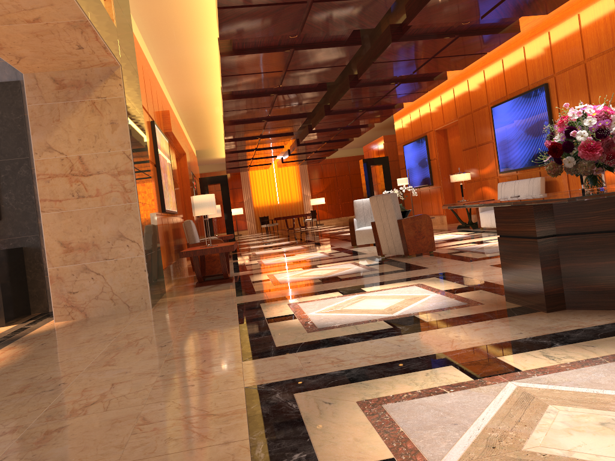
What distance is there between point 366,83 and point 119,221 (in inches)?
268

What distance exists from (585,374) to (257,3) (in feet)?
16.9

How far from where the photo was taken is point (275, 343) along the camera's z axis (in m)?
3.59

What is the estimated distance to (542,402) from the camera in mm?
2069

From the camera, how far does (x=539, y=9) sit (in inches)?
297

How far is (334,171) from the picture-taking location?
102 feet

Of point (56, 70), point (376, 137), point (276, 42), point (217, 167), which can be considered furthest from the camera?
point (217, 167)

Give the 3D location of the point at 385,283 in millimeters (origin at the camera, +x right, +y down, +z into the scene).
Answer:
(820, 779, 5614)

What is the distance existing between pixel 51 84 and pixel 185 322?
312 centimetres

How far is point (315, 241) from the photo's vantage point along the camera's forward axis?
48.2 ft

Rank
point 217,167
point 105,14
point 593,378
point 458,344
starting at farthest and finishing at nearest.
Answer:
point 217,167 → point 105,14 → point 458,344 → point 593,378

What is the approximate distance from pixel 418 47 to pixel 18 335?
22.9 feet

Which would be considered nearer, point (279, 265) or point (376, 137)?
point (279, 265)

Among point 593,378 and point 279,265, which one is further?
point 279,265

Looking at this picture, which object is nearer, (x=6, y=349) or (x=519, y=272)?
(x=519, y=272)

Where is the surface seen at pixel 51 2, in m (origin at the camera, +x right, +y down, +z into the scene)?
(-2.01, -1.62, 4.17)

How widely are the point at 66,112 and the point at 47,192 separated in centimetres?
90

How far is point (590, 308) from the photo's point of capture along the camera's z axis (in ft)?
11.1

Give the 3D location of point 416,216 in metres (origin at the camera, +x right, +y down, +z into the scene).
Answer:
(1.57, 0.11, 7.67)

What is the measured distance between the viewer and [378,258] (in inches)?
322

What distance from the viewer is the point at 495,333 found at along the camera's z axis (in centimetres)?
313

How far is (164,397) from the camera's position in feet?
8.97

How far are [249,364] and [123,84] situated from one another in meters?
4.01
